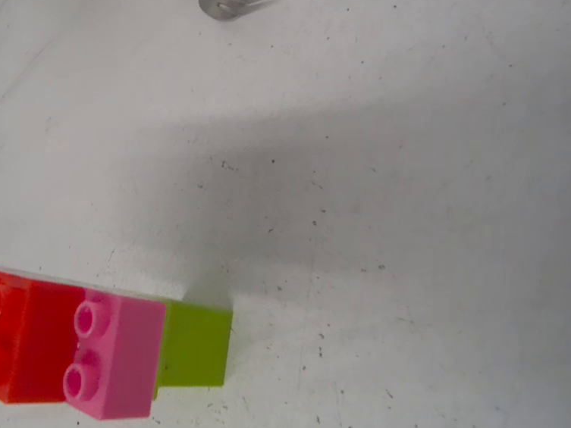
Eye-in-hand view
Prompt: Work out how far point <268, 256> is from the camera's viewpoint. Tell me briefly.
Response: 229 mm or so.

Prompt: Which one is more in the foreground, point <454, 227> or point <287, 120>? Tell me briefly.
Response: Closer: point <454, 227>

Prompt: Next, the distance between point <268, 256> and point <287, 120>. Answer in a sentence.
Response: My estimate is 58 mm.

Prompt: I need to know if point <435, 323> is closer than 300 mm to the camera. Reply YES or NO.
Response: YES

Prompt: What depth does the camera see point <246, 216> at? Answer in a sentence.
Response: I'd estimate 239 mm.

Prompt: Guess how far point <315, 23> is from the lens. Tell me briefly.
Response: Roughly 240 mm.

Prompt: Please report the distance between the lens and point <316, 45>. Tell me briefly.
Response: Looks like 237 mm.

